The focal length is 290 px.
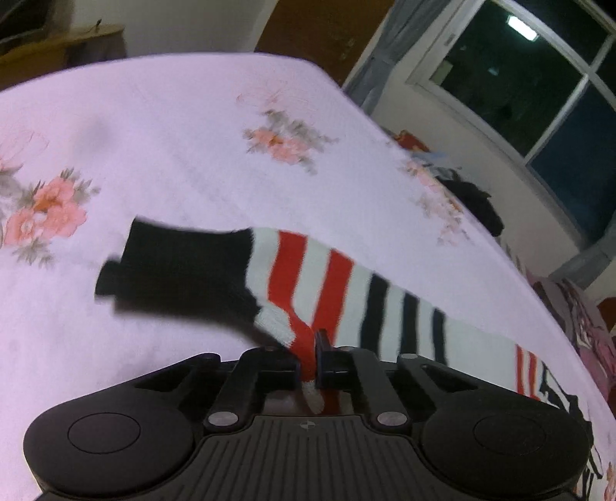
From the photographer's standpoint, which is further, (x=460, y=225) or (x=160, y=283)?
(x=460, y=225)

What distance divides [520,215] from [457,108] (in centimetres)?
77.2

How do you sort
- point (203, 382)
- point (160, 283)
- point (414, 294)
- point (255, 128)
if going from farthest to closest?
point (255, 128) > point (414, 294) > point (160, 283) > point (203, 382)

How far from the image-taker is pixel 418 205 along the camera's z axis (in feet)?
1.050

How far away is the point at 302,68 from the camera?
41.6 cm

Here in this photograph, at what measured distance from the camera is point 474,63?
1.217 metres

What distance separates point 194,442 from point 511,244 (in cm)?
201.7

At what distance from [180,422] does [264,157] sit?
0.681ft

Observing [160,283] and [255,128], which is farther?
[255,128]

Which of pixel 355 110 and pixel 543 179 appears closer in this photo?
pixel 355 110

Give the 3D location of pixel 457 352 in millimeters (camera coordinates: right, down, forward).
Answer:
(118, 67, 199)

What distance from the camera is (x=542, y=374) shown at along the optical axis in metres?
0.240

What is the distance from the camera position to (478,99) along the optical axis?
4.360 ft

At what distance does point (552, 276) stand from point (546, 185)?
0.607m

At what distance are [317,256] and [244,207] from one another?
5.5cm

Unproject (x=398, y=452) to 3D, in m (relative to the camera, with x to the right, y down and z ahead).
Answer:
(0.019, 0.039, 0.049)

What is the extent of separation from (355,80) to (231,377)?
1.824m

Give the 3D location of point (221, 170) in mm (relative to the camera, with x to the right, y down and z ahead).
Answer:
(-61, -68, 187)

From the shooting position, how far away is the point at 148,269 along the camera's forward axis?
0.118 metres

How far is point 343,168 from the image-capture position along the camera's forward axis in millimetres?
275

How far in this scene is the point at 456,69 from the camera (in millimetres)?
1297

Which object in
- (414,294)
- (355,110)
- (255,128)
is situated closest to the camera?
(414,294)

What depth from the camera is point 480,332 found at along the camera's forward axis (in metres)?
0.229
